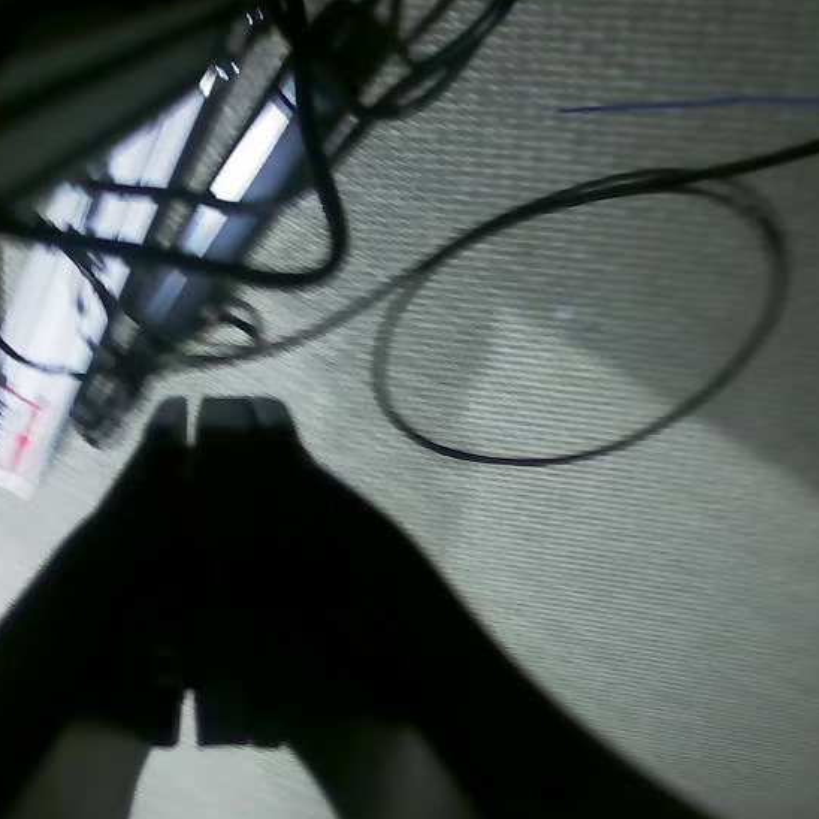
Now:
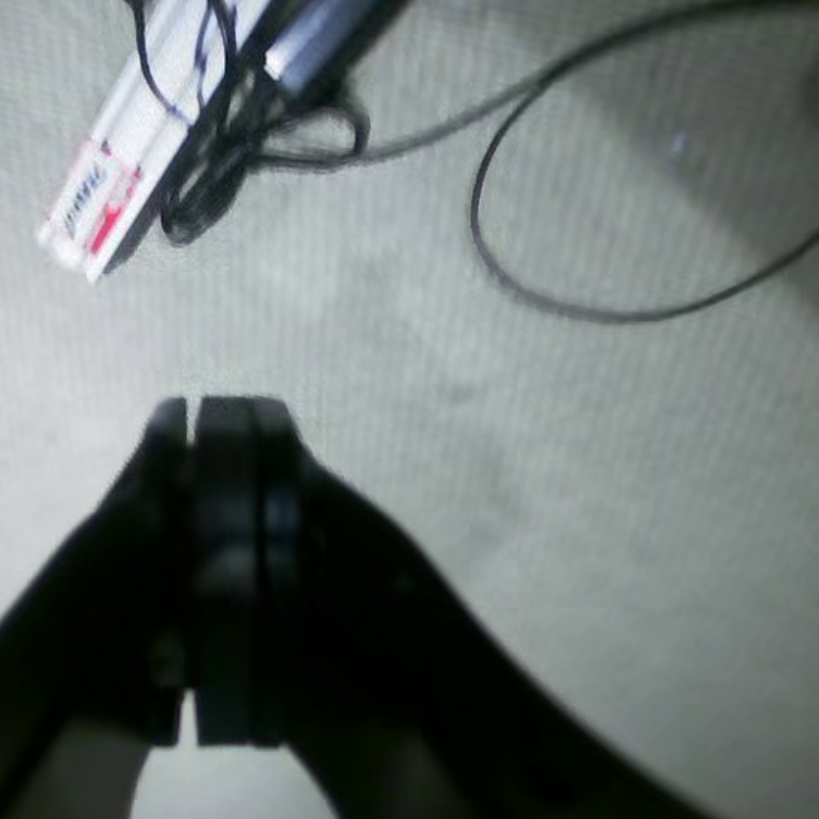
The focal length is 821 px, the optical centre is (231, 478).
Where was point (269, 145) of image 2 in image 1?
[172, 349]
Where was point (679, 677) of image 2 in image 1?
[662, 757]
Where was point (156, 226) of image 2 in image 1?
[73, 433]
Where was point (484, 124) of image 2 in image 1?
[375, 311]
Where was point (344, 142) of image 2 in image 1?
[241, 342]
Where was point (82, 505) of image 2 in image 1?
hidden
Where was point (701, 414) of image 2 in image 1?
[637, 538]
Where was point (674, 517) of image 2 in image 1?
[629, 625]
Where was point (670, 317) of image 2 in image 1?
[589, 459]
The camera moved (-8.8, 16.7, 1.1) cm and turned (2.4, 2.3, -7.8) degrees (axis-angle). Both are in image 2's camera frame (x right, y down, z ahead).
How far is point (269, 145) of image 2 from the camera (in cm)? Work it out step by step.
In image 1: (172, 349)
Lens distortion: small
With the camera's turn undone = (172, 349) rotated by (-2.4, -2.3, 7.8) degrees = (155, 375)
Shift in y = 375 - 145 = 230 px
Pixels from centre = 375 - 478 = -103 px
Depth = (focal length * move down - pixels from centre * move ahead) / shift = (821 * 16.7 - (-103) * 1.1) / 230 = (13710.7 - (-113.3)) / 230 = 13824 / 230 = 60.1 cm
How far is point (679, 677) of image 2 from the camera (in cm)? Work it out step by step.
In image 1: (662, 757)
Lens distortion: small
With the camera's turn undone = (662, 757) rotated by (-2.4, -2.3, 7.8) degrees = (584, 844)
Shift in y = 844 - 677 = 167 px
Pixels from centre = 844 - 478 = 366 px
Depth = (focal length * move down - pixels from centre * move ahead) / shift = (821 * 16.7 - 366 * 1.1) / 167 = (13710.7 - 402.6) / 167 = 13308.1 / 167 = 79.7 cm
